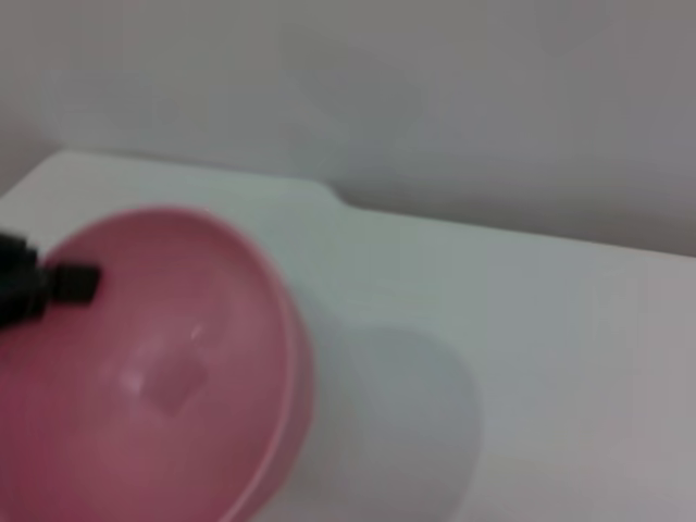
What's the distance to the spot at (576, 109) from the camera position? 397 millimeters.
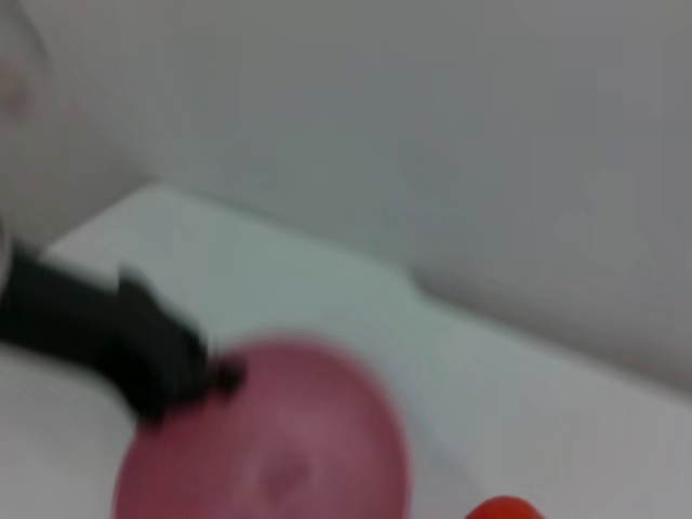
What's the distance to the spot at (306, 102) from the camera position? 542 millimeters.
